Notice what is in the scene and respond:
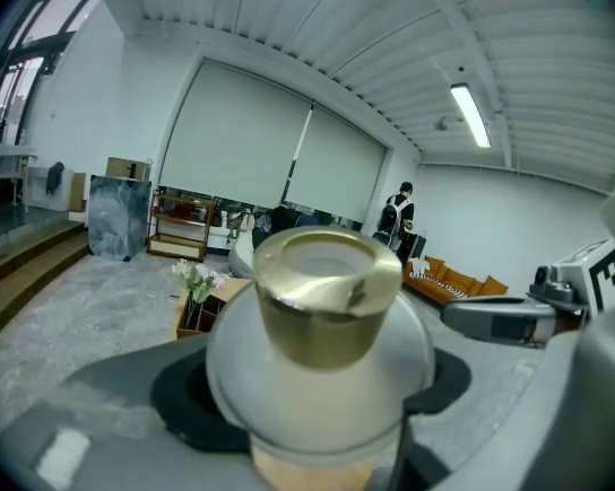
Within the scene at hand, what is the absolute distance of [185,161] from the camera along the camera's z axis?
1745 millimetres

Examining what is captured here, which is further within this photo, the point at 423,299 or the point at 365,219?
the point at 365,219

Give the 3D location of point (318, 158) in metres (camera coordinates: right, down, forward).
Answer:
(0.157, -1.323, 2.409)

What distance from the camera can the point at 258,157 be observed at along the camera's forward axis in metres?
2.09

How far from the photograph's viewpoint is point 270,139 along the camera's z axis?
2.07m

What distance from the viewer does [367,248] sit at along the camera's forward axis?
72 millimetres

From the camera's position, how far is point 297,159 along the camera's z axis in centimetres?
230.4

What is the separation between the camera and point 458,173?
241.5cm

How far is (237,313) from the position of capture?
3.03 inches

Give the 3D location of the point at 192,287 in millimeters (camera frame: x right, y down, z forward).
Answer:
(-366, 135, 484)

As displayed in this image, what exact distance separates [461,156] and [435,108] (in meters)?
1.30

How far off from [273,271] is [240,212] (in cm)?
228.8

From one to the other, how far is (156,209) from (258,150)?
4.858 feet

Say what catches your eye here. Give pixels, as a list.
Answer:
- container (320, 342)

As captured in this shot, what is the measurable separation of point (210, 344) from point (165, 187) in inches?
99.87

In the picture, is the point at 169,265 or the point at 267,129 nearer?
the point at 169,265

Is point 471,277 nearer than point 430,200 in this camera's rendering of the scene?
Yes

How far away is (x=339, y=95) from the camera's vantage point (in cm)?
194.2
